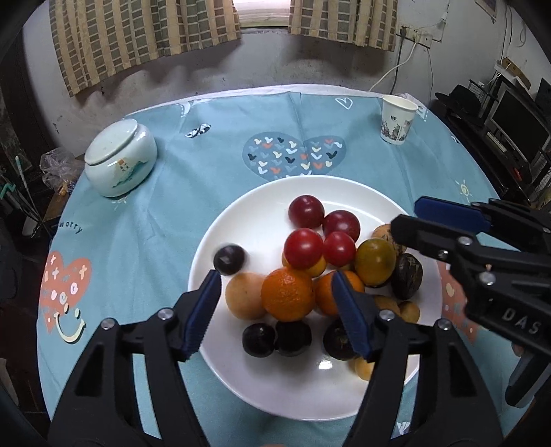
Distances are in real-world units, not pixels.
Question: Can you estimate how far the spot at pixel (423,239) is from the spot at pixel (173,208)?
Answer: about 26.9 cm

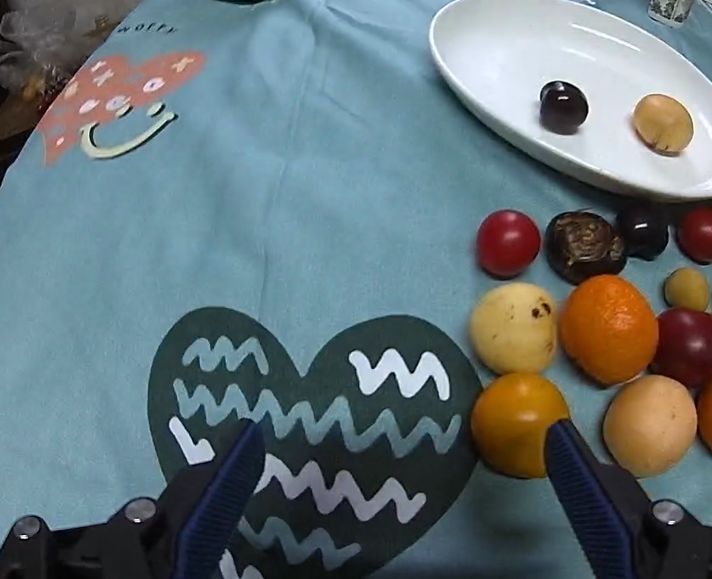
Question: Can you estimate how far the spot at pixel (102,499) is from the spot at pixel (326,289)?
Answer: about 14.1 cm

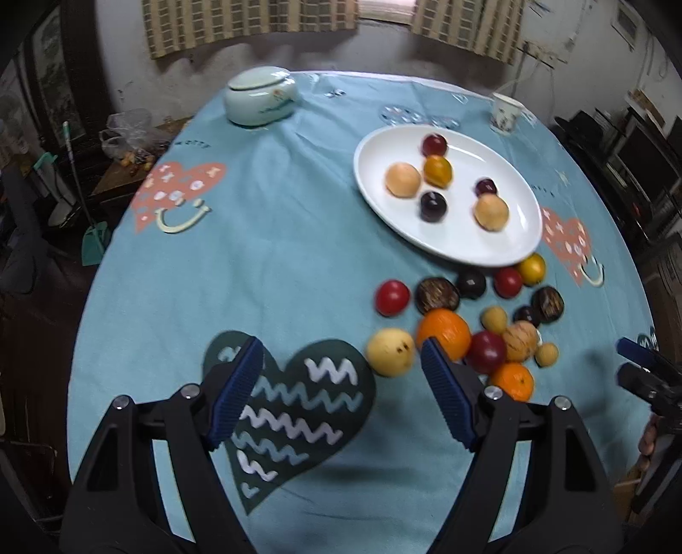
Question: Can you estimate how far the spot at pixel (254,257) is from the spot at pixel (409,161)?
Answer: about 24.2 cm

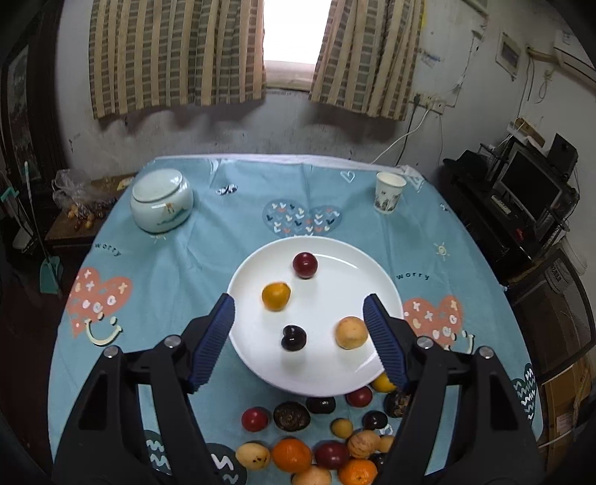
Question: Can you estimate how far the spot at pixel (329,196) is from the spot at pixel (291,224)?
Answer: about 13.2 cm

